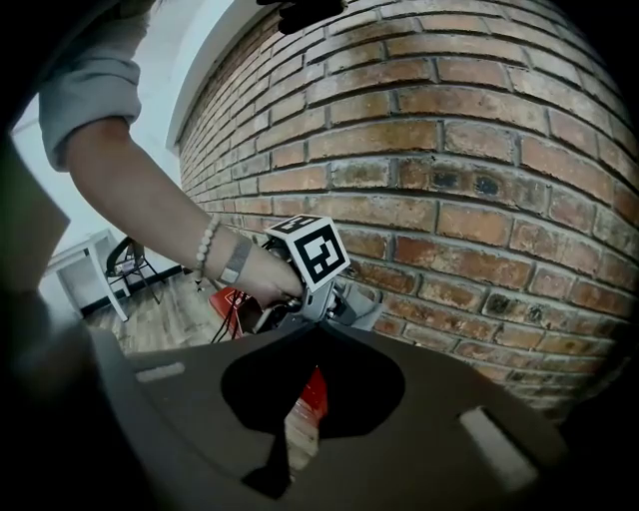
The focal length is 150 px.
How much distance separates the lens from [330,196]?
0.926 feet

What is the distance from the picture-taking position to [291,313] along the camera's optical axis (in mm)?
166

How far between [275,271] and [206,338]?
1041 millimetres

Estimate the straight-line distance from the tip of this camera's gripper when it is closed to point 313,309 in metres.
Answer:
0.054

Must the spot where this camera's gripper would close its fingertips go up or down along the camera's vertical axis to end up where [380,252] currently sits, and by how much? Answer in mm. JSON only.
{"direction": "up", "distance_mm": 53}

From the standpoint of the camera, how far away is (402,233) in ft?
0.747

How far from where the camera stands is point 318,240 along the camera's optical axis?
16.3cm

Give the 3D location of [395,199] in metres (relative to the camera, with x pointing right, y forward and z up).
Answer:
(0.118, 0.217, 0.084)

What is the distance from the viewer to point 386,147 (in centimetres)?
19.6

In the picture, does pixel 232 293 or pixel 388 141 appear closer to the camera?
pixel 388 141

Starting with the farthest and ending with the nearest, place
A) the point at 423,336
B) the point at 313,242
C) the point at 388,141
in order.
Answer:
the point at 423,336
the point at 388,141
the point at 313,242

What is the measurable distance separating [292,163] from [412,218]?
0.895 feet

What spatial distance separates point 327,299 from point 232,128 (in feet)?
2.084

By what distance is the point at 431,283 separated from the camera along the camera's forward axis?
0.220 metres

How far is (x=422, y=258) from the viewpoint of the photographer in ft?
0.721

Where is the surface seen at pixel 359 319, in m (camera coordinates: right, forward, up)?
(0.070, 0.251, -0.121)

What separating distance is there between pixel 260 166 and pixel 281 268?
0.355 m

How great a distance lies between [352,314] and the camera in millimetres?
233

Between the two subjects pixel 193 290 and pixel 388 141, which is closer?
pixel 388 141

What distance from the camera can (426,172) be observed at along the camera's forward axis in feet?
0.580

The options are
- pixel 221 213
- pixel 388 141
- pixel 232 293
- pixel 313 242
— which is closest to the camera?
pixel 313 242

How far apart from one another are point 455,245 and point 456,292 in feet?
0.274

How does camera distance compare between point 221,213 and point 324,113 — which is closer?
point 324,113

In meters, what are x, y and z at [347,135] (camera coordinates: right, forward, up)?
(0.047, 0.222, 0.203)

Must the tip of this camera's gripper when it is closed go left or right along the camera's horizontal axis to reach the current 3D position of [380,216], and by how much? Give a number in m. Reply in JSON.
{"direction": "right", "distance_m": 0.108}

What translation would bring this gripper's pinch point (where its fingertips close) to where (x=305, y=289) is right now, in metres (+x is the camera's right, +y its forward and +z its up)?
(-0.010, 0.056, 0.011)

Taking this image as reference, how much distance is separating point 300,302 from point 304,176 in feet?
0.845
